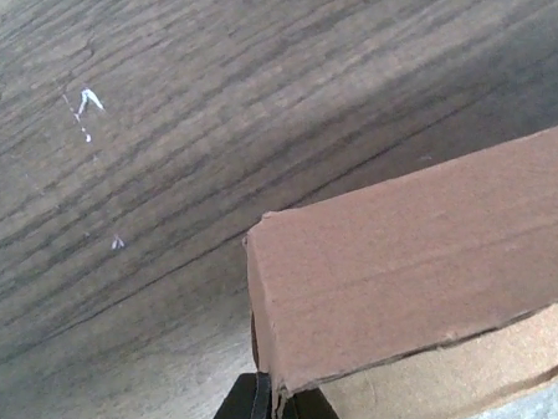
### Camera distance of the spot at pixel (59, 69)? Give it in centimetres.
21.2 centimetres

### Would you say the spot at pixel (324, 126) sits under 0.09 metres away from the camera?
no

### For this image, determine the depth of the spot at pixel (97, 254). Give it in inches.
8.0 inches

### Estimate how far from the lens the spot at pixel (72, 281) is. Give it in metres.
0.203 metres

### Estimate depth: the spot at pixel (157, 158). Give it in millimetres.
207 millimetres

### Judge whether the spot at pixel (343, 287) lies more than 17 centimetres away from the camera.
no

